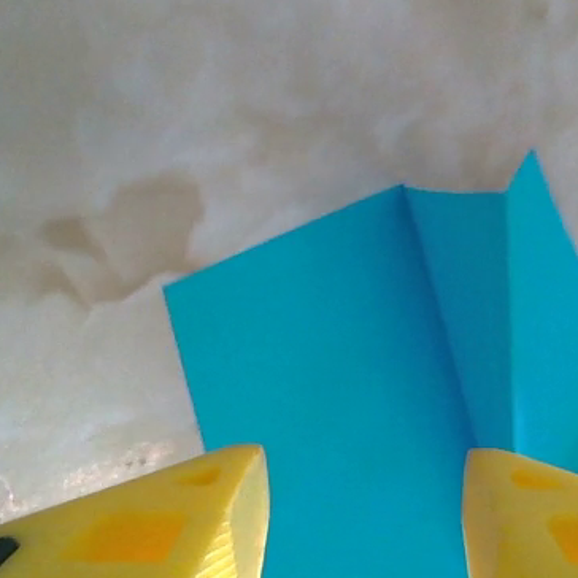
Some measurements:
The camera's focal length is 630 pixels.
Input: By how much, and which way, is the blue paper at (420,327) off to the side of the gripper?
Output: Right by 1.9 centimeters
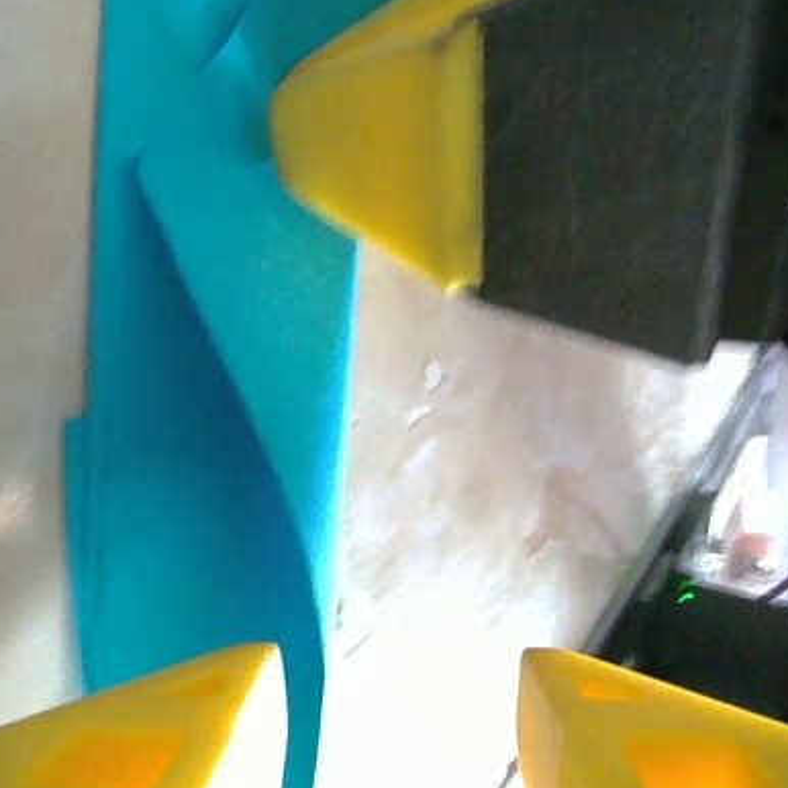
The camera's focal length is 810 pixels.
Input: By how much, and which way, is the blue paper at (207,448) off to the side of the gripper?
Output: Left by 2.9 centimeters
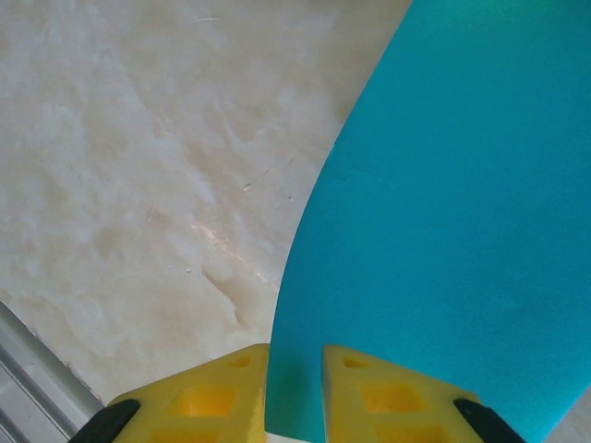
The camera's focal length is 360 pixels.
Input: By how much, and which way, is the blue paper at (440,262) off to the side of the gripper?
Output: Right by 4.1 centimeters
